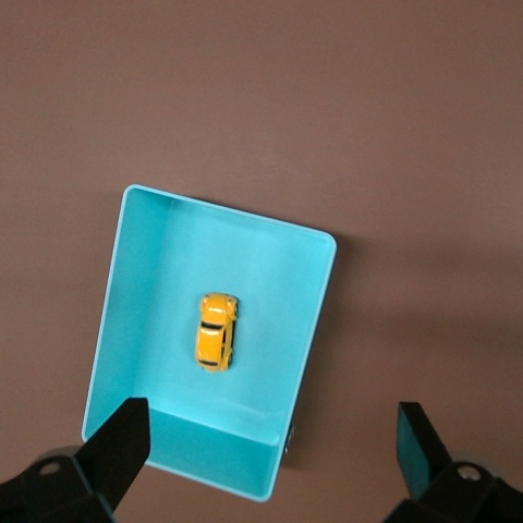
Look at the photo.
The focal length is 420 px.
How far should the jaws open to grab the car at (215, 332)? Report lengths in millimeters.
46 mm
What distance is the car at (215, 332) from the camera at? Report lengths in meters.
0.538 m
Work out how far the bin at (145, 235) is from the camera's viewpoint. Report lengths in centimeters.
52.6 cm
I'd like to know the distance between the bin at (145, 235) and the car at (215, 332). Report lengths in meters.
0.150 m
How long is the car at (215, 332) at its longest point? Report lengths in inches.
4.1 in
